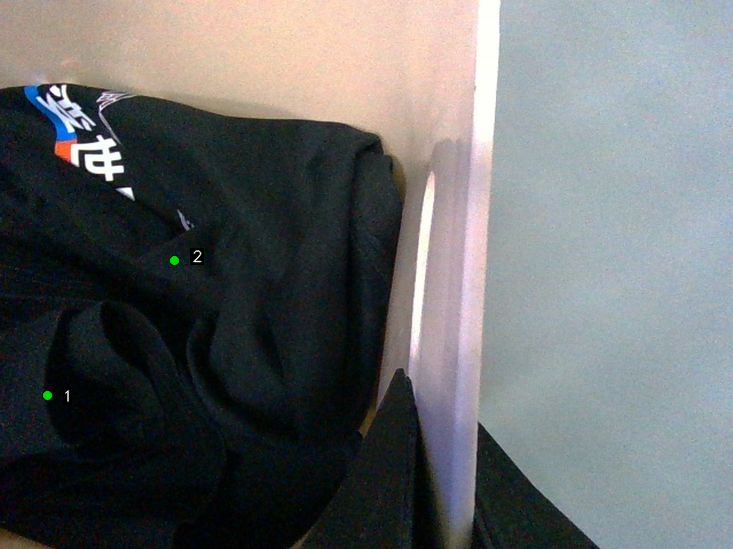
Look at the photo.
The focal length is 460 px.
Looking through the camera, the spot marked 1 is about 19.8 centimetres away.
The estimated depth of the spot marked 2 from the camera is 22.7 centimetres.
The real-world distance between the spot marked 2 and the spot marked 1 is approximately 8.0 centimetres.
